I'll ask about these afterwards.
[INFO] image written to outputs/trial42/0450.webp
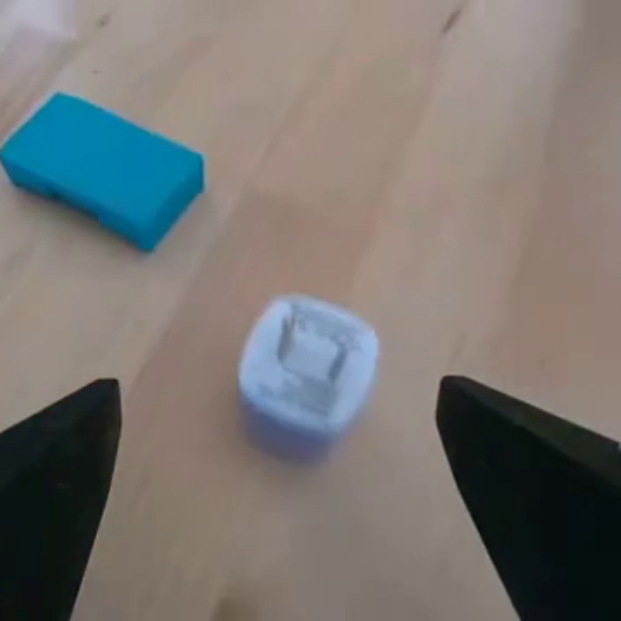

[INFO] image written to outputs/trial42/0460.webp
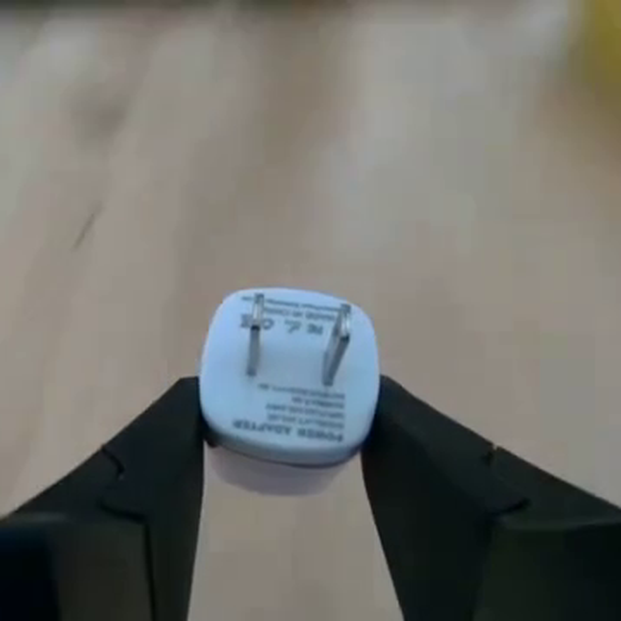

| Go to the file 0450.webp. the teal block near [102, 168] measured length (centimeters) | 6 |
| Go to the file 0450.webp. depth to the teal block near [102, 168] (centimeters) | 18 |
